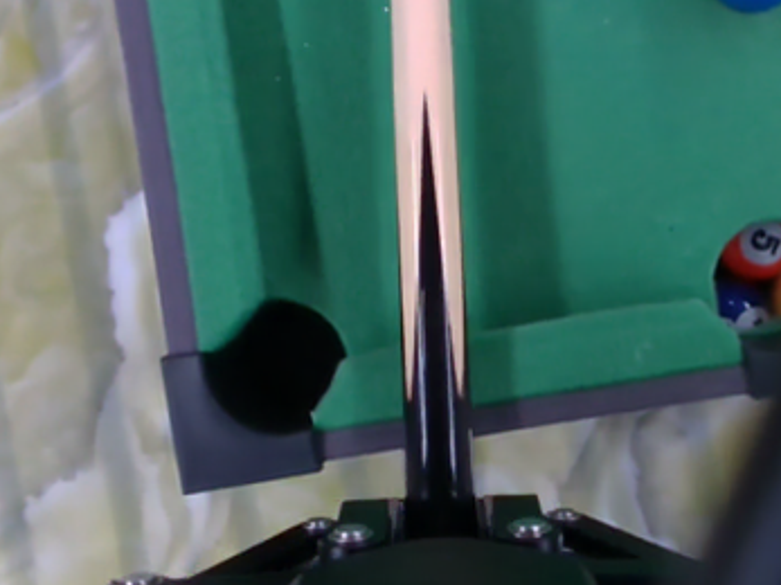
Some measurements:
(1) Tell me how wide the black corner pocket @ (271, 372) is. Measure in centimeters. Number only.
Solution: 3.9
(2) How far is the black corner pocket @ (271, 372) from me, looking through this camera, in centimeters? Number only.
Solution: 28.9
